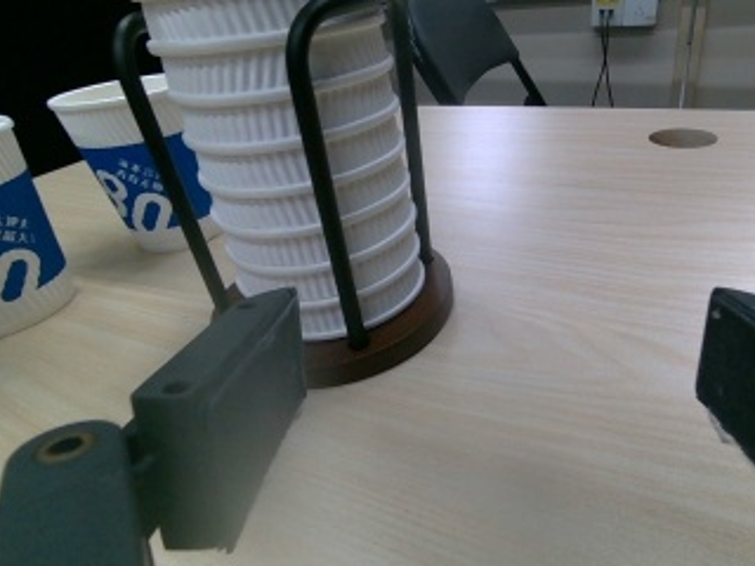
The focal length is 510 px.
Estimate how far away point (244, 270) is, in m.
0.19
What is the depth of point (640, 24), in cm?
138.5
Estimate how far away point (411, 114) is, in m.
0.21
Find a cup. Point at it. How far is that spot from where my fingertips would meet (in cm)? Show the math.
Where the fingertips would meet: at (495, 311), depth ~ 11.2 cm
Cup: at (12, 274), depth ~ 24.0 cm
Forward = object depth - fingertip depth = 24.0 - 11.2 = 12.8 cm
Right of the fingertips ~ -21.7 cm
Down from the fingertips ~ -1.0 cm
Distance = sqrt(forward**2 + right**2 + down**2) = sqrt(12.8**2 + (-21.7)**2 + (-1.0)**2) = 25.2 cm
